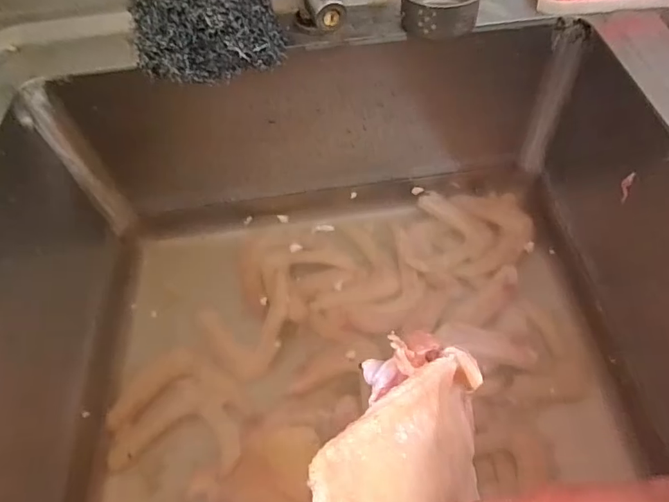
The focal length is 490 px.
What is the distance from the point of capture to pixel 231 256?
572 millimetres

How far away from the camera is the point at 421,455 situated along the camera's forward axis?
141 mm

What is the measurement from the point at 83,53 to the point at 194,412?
0.349m

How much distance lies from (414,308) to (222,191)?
253mm

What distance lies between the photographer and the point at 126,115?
488mm

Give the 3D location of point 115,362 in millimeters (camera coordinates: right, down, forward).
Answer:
(-221, 113, 513)

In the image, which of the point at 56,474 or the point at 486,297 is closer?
the point at 56,474

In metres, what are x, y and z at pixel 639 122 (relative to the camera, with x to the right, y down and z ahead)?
(0.240, -0.101, 0.365)

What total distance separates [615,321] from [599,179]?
0.437ft

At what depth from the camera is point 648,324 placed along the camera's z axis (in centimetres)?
39.2

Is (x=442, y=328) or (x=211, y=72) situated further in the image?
(x=442, y=328)

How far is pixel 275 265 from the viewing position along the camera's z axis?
0.554 m

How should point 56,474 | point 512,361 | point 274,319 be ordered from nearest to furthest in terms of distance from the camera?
1. point 56,474
2. point 512,361
3. point 274,319

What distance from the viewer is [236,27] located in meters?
0.391

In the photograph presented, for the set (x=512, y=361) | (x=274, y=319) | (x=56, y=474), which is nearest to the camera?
(x=56, y=474)

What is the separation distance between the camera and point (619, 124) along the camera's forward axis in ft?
1.289

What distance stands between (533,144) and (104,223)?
0.475m

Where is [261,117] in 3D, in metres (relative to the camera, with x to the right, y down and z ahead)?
(-0.073, -0.135, 0.491)

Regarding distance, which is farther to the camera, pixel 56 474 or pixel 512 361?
pixel 512 361

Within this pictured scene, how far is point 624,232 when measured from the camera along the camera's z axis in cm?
41.1

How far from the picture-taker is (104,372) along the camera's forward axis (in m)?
0.502

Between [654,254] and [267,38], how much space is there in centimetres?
36.4

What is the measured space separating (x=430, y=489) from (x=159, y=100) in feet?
1.481
